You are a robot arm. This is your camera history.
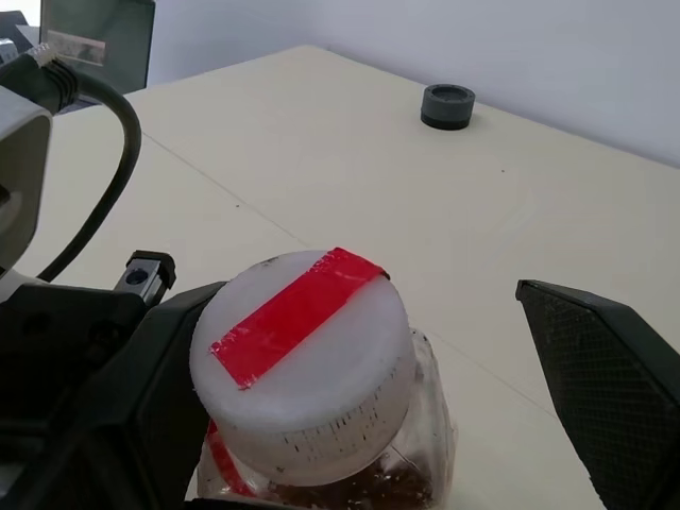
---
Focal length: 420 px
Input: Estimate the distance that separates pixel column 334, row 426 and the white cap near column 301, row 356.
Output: 0.012 m.
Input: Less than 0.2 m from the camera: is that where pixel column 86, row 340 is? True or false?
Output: True.
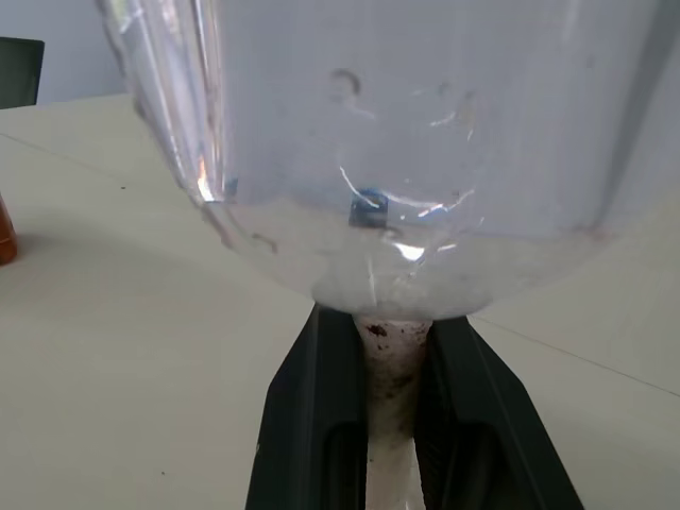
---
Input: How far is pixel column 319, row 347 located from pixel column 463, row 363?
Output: 0.023 m.
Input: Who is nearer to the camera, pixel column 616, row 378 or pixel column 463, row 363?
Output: Pixel column 463, row 363.
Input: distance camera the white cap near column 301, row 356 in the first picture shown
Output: 0.069 m.
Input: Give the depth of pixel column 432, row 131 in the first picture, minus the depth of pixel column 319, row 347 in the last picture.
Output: 0.450 m.
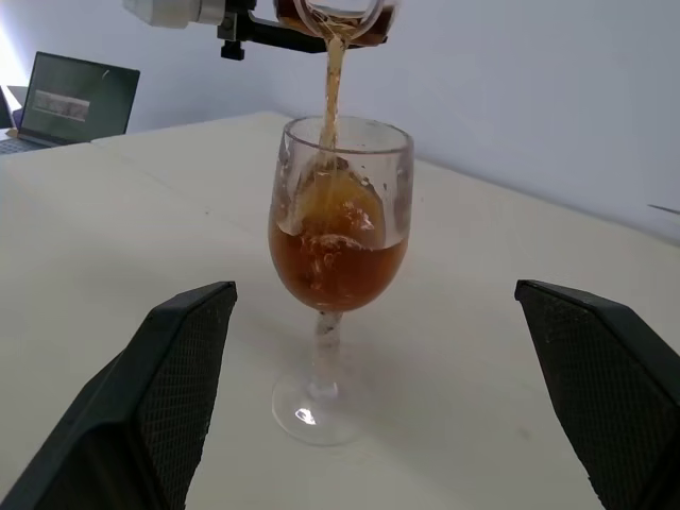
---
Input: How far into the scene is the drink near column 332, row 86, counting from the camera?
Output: 0.207 m.
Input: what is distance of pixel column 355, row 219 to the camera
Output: 0.178 m.
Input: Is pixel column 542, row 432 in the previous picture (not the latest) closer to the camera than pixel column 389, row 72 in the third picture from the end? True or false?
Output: True.
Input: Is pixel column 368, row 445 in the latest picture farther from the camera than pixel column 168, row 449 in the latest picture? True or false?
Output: True.
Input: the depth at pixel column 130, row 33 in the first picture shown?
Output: 0.836 m.
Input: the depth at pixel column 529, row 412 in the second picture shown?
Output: 0.063 m.
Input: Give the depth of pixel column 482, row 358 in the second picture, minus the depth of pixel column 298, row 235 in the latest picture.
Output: -0.116 m.
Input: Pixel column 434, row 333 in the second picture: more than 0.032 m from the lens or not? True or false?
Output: True.
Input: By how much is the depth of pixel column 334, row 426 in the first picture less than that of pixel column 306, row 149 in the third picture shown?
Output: 0.104 m.
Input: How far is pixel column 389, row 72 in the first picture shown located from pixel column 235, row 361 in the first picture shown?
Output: 0.669 m.
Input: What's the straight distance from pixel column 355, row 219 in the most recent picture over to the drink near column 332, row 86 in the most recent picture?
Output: 0.075 m.
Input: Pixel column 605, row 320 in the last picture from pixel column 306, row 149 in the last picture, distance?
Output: 0.125 m.
